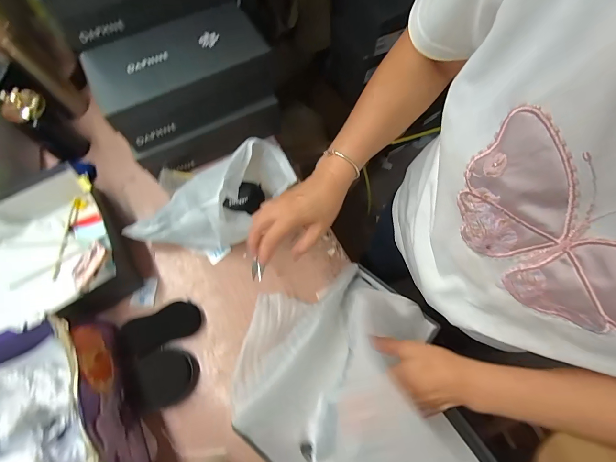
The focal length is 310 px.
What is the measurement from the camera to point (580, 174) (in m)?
0.19

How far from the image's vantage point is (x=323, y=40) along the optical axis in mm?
947

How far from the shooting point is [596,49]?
16.6 centimetres

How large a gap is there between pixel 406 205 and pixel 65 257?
618 millimetres

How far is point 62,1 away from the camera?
467 mm

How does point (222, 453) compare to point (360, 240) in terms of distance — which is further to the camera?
point (360, 240)

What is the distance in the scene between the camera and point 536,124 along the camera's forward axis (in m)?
0.20

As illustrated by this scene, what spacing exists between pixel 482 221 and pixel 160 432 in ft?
1.81

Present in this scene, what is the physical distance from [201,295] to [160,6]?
518 mm

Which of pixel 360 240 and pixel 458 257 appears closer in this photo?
pixel 458 257

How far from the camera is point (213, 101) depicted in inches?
22.40

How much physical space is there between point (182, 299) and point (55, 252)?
0.26 meters

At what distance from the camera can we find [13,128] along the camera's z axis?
57.3 cm

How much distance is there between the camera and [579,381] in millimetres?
308

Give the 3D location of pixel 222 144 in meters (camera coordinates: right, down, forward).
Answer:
(-0.181, -0.182, 0.645)

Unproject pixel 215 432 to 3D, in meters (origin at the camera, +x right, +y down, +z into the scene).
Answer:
(-0.149, 0.327, 0.497)

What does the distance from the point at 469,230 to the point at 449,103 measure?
11.9cm

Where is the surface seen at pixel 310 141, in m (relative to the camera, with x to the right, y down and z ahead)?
(0.009, -0.358, 1.222)

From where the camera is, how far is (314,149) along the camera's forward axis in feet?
4.07

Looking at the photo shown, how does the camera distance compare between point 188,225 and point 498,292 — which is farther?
point 188,225

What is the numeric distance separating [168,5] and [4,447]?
2.283 feet

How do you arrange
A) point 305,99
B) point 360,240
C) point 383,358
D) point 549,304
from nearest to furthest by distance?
point 549,304 < point 383,358 < point 360,240 < point 305,99

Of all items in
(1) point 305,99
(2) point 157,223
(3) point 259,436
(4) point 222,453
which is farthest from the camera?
(1) point 305,99
